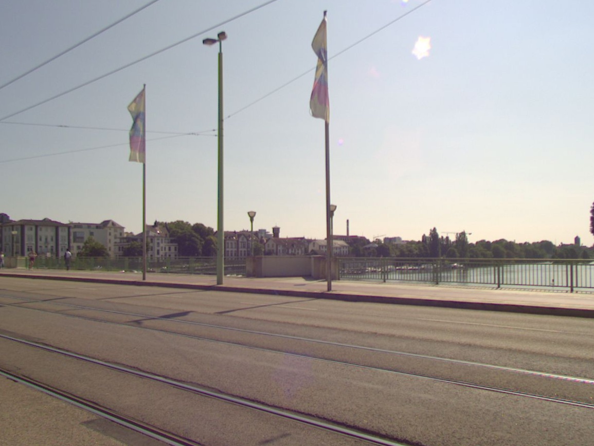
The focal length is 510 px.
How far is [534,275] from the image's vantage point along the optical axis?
59.9 ft

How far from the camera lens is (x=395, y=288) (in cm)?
1897

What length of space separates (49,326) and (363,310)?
7648mm

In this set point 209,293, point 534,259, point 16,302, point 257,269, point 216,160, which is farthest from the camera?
point 257,269

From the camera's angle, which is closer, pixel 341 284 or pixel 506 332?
pixel 506 332

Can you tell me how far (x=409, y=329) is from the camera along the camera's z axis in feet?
32.5

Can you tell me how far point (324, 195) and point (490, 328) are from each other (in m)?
9.50

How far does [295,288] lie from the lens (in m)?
20.1

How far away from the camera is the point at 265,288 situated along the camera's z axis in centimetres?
2043

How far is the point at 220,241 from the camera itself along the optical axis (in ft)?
73.1

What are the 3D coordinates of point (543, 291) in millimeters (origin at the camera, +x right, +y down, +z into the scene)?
(8160, 2204, 17030)

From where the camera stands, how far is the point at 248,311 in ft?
42.9

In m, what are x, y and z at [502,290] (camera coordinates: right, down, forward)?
(7.13, 2.27, 17.86)

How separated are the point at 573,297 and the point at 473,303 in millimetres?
3238

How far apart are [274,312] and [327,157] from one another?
7.39m

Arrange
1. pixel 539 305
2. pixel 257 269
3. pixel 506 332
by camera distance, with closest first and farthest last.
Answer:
pixel 506 332
pixel 539 305
pixel 257 269

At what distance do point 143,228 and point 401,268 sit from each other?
13.3m

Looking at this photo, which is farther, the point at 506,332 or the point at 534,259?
the point at 534,259

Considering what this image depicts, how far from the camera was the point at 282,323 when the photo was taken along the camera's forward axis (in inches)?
383

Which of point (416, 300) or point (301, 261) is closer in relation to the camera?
point (416, 300)

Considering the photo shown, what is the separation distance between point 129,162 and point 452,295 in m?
17.1

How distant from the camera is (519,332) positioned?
9.55 meters

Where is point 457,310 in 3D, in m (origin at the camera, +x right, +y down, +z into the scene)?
(4.30, 2.28, 13.69)
